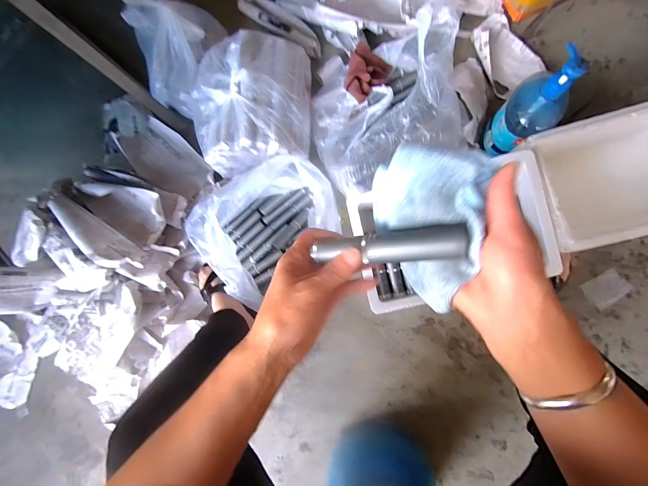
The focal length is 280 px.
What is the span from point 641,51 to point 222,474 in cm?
110.7

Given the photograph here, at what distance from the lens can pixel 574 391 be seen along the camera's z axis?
0.618ft

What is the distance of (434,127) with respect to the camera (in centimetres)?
60.5

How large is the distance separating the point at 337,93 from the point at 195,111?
34.7 cm

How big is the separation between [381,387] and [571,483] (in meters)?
0.500

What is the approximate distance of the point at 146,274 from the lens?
655 millimetres

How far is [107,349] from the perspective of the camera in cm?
66.7

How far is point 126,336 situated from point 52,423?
379 millimetres

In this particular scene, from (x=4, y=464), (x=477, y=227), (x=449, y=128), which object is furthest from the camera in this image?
(x=4, y=464)

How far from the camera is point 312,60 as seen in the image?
0.786m

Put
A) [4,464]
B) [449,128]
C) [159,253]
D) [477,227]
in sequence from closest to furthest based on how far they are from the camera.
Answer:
[477,227] < [449,128] < [159,253] < [4,464]

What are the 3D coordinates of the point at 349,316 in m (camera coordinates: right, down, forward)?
(0.060, 0.175, 0.670)

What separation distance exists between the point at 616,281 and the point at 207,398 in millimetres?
832

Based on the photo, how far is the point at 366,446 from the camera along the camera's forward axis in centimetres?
60.3

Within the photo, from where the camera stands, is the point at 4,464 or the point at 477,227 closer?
the point at 477,227

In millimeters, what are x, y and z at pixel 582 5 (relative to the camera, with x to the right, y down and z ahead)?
(614, -565, 667)

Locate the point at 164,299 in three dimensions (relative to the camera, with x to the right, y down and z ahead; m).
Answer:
(-0.397, 0.141, 0.700)

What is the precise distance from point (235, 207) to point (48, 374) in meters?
0.694

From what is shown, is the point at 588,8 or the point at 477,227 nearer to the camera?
the point at 477,227

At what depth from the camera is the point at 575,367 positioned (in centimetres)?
19.0

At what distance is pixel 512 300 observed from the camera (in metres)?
0.202

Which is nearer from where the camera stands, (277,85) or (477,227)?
(477,227)

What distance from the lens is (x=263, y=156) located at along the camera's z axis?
0.664 metres
